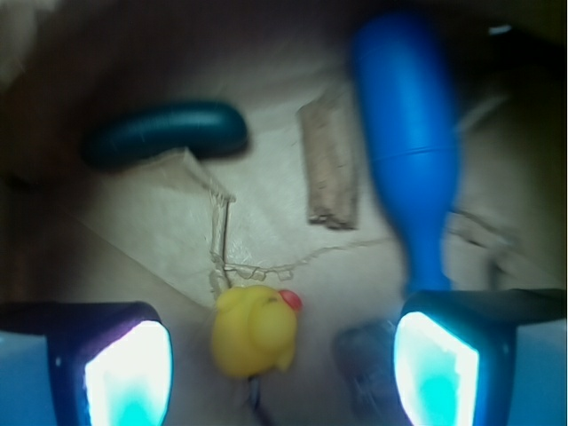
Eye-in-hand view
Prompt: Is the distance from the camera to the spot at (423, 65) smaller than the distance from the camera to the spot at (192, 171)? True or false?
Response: True

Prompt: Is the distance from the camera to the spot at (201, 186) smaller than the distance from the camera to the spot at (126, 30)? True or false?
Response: False

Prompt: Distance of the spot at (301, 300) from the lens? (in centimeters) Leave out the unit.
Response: 12.4

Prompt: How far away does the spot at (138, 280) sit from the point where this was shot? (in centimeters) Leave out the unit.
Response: 13.2

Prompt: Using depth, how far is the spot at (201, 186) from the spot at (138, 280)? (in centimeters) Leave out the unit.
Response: 5.1

